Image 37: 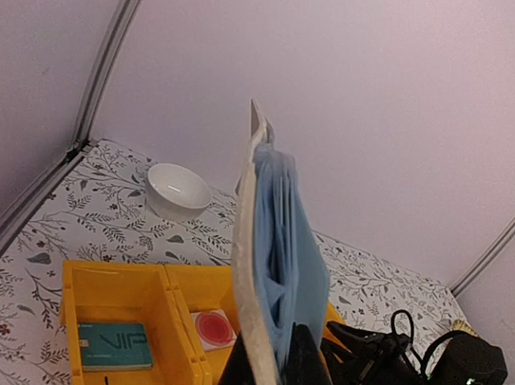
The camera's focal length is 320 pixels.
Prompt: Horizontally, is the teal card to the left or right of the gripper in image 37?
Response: left

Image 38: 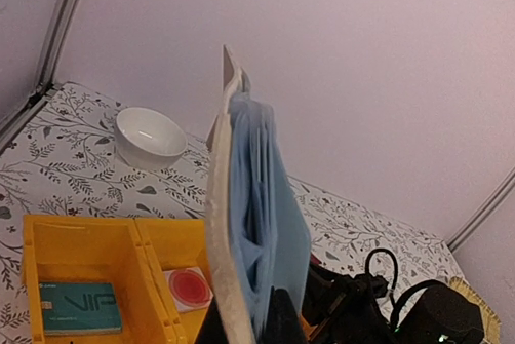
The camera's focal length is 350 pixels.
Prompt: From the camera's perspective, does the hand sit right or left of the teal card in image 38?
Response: right

